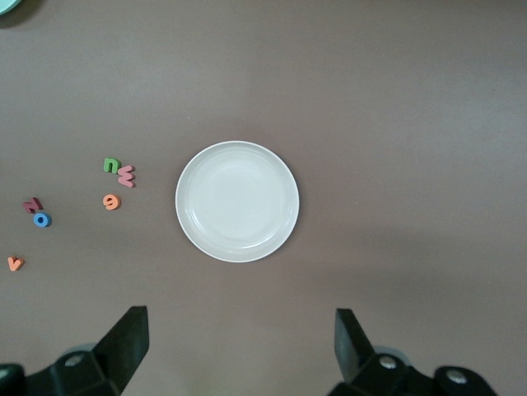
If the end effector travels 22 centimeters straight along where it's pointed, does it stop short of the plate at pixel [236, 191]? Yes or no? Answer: yes
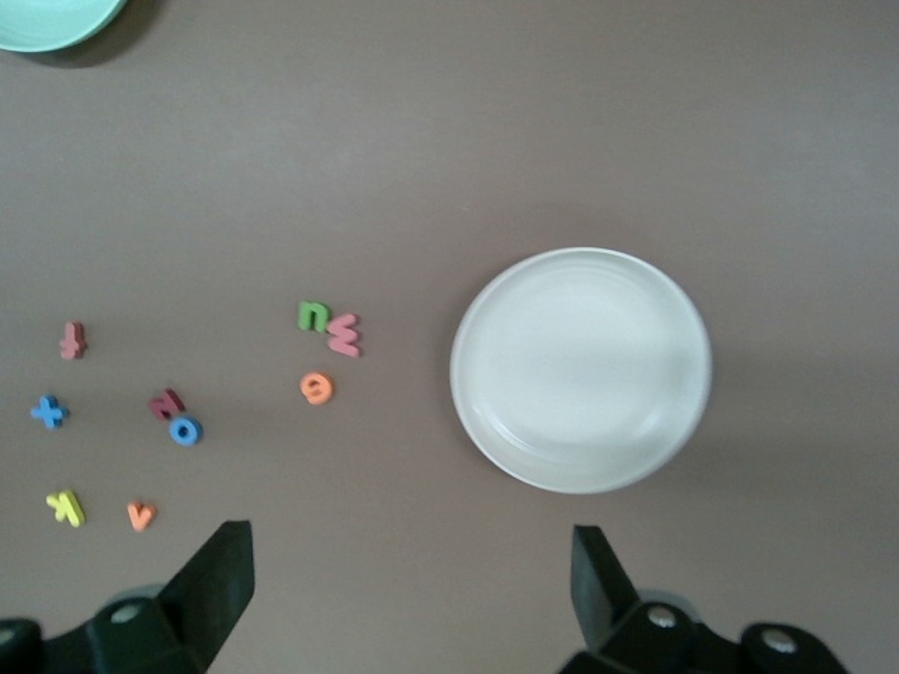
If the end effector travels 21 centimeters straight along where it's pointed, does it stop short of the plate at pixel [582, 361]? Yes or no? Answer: yes
